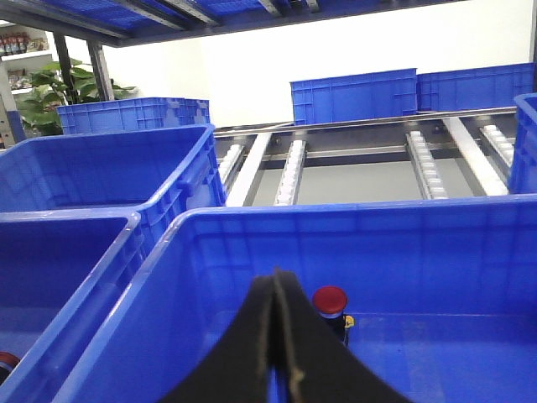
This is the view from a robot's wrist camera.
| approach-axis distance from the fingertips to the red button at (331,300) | 29.4 centimeters |
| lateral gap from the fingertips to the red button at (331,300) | 6.8 centimeters to the right |
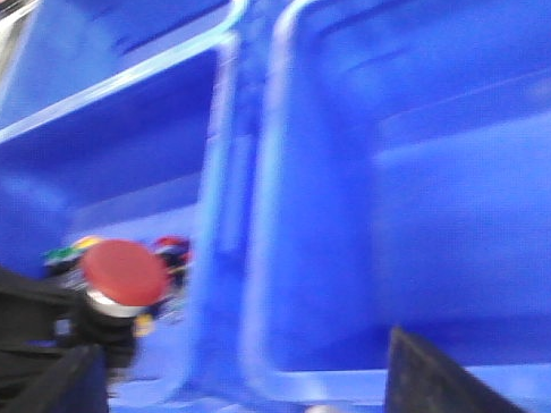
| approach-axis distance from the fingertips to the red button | 11.8 centimeters |
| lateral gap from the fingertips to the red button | 5.1 centimeters to the left |
